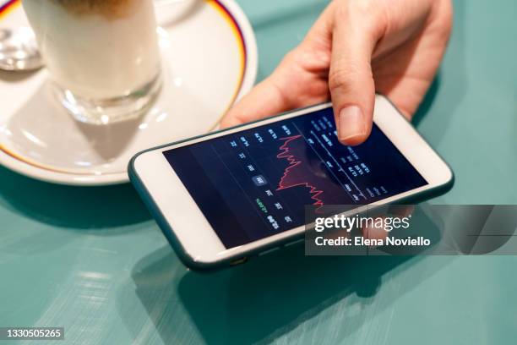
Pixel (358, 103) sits 40.0 centimeters from the camera.
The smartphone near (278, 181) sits 40.3 centimeters from the camera.
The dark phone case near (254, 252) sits 37.4 centimeters from the camera.
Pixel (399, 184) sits 40.5 centimeters from the camera.
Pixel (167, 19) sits 51.7 centimeters from the camera.
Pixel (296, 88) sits 46.7 centimeters from the camera.
